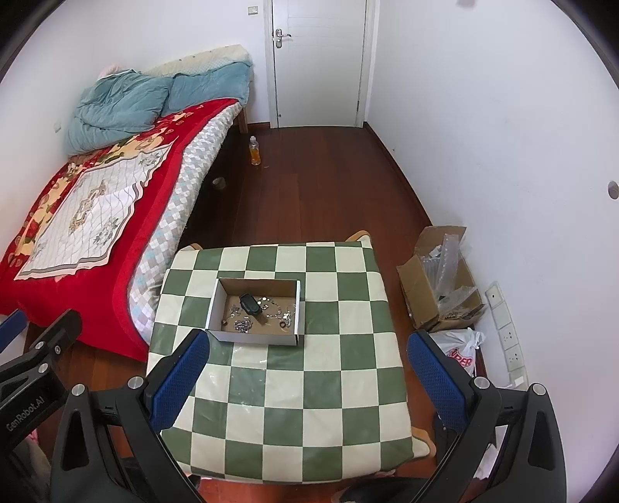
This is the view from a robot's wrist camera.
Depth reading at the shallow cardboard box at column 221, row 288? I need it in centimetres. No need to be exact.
50
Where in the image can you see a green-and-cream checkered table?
column 310, row 387
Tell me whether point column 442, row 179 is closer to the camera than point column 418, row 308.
no
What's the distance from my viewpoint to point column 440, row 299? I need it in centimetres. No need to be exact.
92
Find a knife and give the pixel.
can't see any knife
